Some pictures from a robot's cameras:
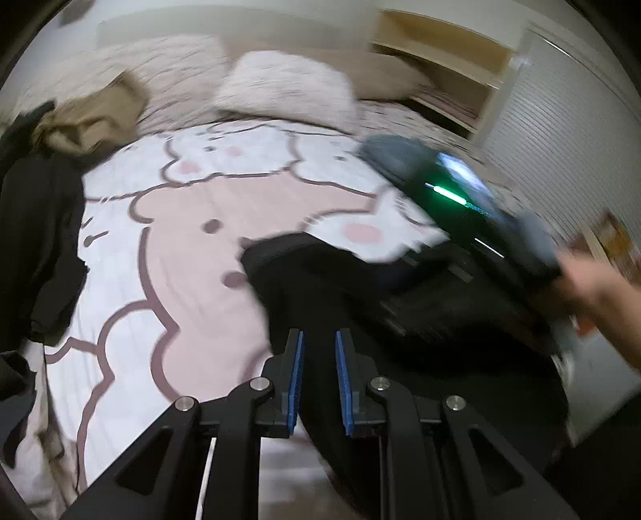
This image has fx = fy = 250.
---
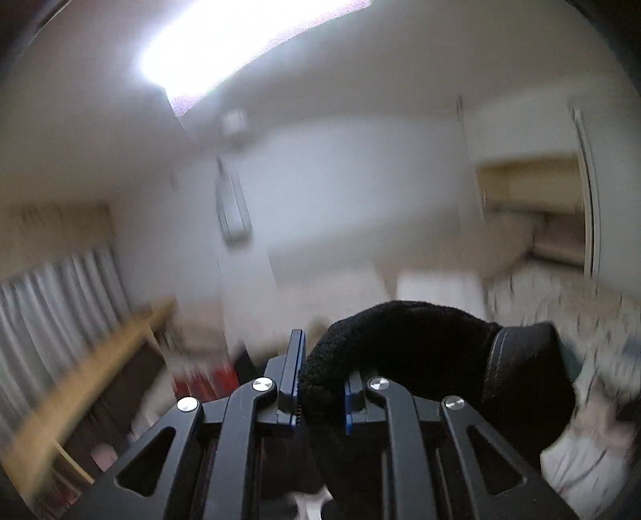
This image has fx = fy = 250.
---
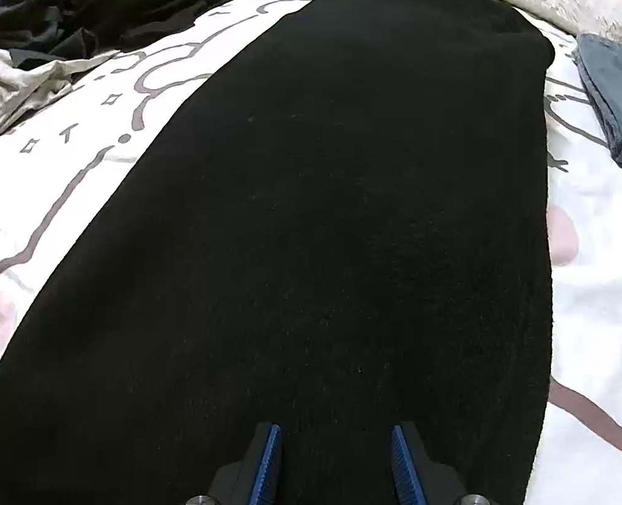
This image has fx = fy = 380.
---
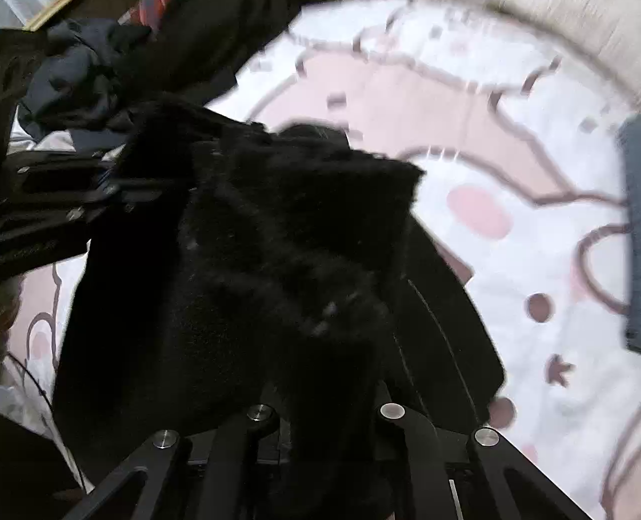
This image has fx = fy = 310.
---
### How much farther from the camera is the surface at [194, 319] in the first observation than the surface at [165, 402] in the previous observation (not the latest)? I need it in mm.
92 mm

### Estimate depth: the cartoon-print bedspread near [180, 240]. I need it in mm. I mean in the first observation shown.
about 258 mm

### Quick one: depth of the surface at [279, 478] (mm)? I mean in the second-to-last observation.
about 97 mm

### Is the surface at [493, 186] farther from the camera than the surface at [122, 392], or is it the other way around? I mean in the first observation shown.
the surface at [493, 186]

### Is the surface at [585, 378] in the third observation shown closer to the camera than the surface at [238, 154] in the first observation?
yes

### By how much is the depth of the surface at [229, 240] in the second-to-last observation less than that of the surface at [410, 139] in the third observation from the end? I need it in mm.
1053 mm

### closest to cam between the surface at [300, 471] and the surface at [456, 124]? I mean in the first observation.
the surface at [300, 471]

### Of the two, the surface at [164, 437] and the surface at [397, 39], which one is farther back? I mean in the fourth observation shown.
the surface at [397, 39]

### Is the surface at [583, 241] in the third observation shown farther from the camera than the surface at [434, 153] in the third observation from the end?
no

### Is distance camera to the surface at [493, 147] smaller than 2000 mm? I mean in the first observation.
yes

